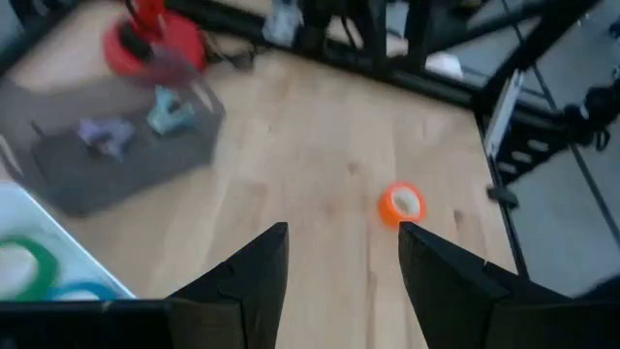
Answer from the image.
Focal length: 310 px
Q1. Tell me which of the white bin seen at column 58, row 254 and the surface at column 265, row 18 is more distant from the lens.
A1. The surface at column 265, row 18

Q2. What's the range from the camera to the surface at column 393, row 245?
A2. Roughly 411 millimetres

Q3. Of the surface at column 103, row 45 and the surface at column 548, row 154, which lies nearer to the camera?
A3. The surface at column 103, row 45

Q4. What's the range from the camera to the surface at column 96, row 197?
A4. Roughly 312 millimetres

Q5. nearer the camera? the surface at column 331, row 202 or the surface at column 553, row 111
A5. The surface at column 331, row 202

Q6. What's the straight distance from the white bin seen at column 58, row 254 over to the surface at column 553, row 111?
A6. Roughly 889 millimetres

